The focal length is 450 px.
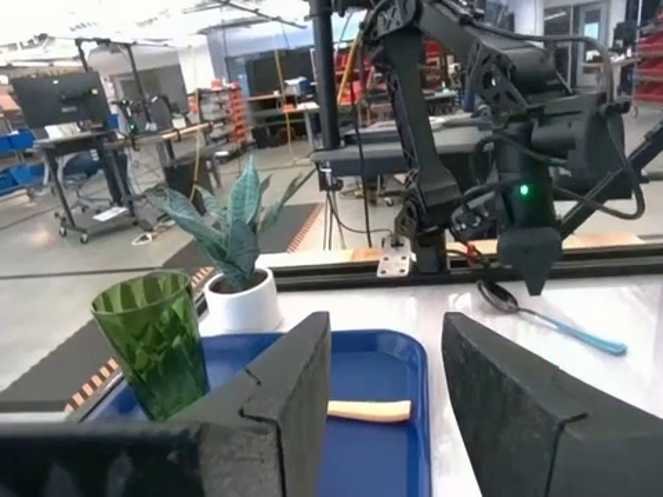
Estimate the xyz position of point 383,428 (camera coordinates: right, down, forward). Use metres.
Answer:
(0.050, 0.173, 0.425)

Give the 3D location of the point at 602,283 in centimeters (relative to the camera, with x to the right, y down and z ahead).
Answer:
(38.4, 5.0, 61.5)

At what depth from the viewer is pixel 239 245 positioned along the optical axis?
59.7 cm

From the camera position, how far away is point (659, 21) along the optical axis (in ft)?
13.351

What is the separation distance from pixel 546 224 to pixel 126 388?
1.627 feet

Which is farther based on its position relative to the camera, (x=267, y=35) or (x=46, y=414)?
(x=267, y=35)

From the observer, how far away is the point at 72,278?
3.467 m

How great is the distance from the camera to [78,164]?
437.6cm

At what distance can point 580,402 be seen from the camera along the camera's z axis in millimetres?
62

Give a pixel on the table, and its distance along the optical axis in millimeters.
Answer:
(508, 380), 70 millimeters

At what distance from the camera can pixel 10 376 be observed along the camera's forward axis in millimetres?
2300

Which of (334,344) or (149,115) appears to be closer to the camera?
(334,344)

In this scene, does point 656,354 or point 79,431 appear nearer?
point 79,431

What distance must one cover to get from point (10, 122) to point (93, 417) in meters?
5.295

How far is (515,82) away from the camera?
435 millimetres

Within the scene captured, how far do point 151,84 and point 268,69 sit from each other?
1248 mm

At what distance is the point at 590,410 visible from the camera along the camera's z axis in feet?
0.193

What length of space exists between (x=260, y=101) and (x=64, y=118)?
193.3cm
